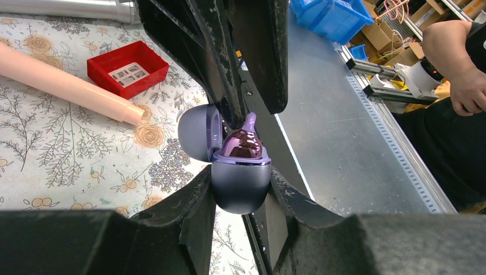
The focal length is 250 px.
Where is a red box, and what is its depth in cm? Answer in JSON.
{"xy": [136, 52], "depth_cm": 40.3}
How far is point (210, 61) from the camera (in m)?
0.104
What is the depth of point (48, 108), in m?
0.310
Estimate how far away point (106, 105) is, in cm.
32.1
